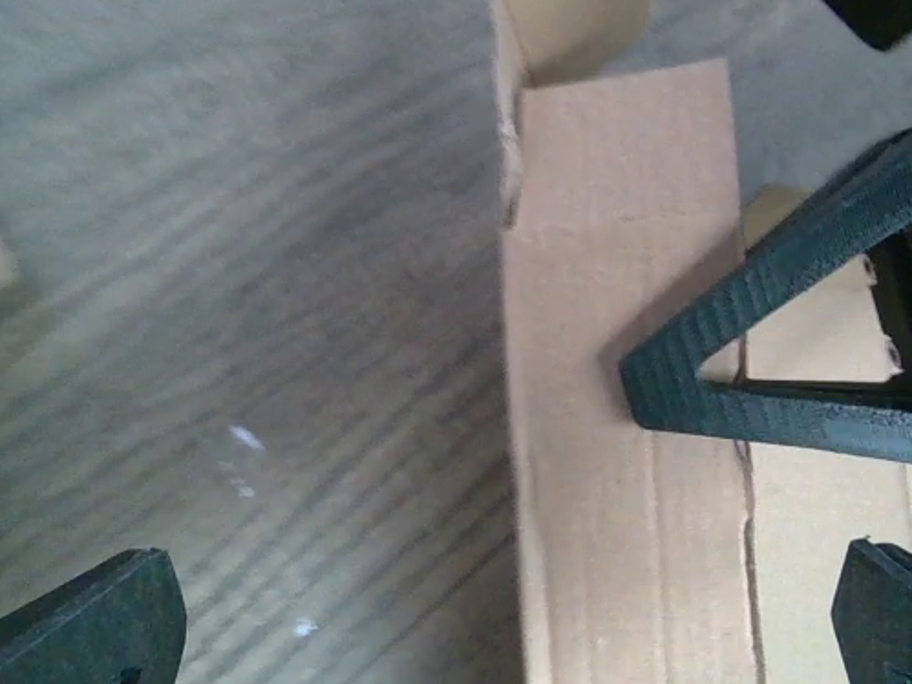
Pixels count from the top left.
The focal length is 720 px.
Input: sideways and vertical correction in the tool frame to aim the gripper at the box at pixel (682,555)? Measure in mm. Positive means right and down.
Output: (+34, +28)
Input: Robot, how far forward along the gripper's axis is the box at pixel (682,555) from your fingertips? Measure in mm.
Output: 37
